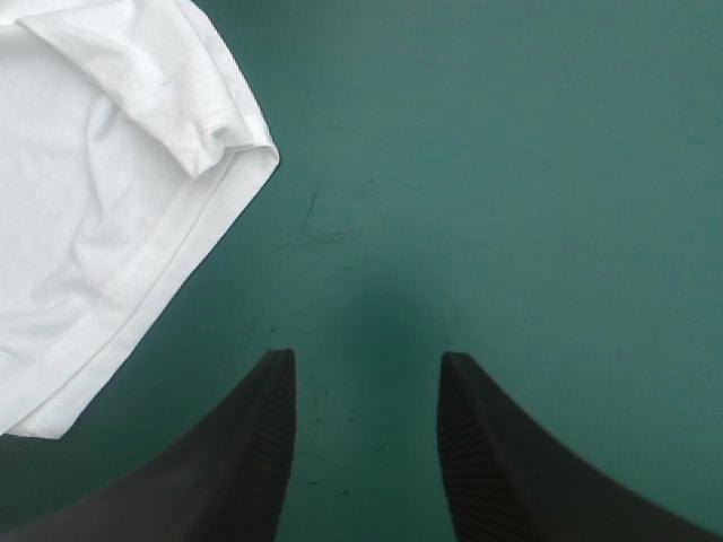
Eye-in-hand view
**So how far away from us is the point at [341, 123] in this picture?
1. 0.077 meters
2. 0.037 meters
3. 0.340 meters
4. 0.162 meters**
3. 0.340 meters

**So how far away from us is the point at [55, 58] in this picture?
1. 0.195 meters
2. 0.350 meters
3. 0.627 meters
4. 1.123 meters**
2. 0.350 meters

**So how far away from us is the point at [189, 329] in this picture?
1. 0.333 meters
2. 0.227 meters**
1. 0.333 meters

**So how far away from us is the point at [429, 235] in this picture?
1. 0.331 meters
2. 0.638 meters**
1. 0.331 meters

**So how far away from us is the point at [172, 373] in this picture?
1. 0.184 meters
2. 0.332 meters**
2. 0.332 meters

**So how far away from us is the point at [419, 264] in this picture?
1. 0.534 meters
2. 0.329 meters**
2. 0.329 meters

